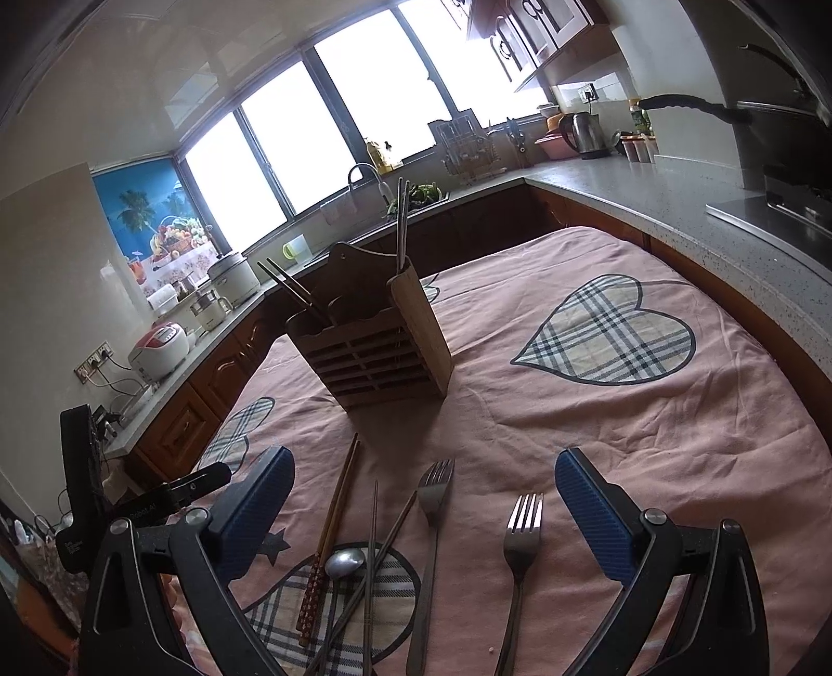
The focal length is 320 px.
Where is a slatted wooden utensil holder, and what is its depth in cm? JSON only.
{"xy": [382, 348], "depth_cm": 32.2}
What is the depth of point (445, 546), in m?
0.202
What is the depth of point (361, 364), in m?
0.342
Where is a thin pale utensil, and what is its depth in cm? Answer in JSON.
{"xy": [356, 597], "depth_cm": 18.6}
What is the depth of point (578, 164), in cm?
102.7
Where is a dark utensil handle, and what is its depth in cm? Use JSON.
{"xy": [423, 618], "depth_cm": 16.0}
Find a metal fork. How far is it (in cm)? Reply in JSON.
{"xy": [434, 482], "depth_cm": 25.1}
